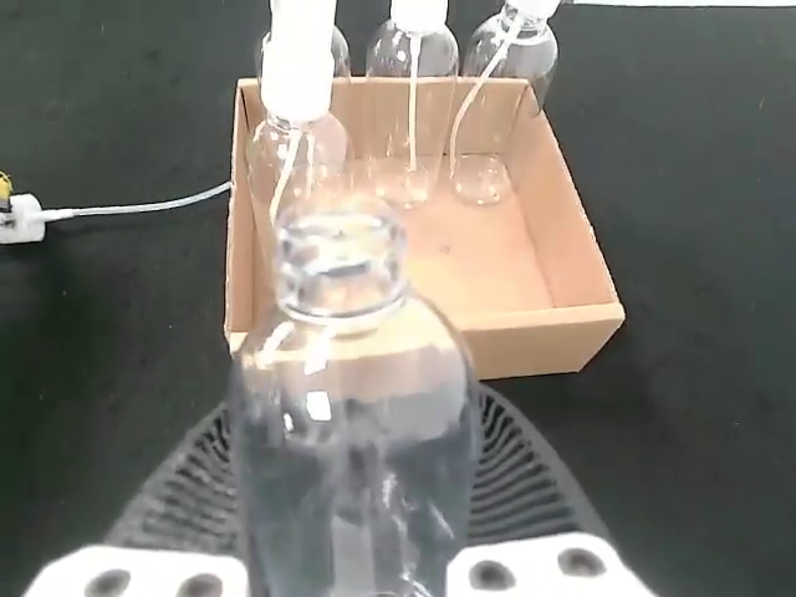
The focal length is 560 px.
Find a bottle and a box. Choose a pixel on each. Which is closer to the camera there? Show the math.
Bottle: at (413, 49), depth ≈ 23.3 cm
Box: at (515, 270), depth ≈ 27.7 cm
Compare the depths: 23.3 < 27.7
Answer: bottle
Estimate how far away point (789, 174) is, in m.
0.33
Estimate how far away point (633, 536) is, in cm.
22.2
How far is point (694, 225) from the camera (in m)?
0.30
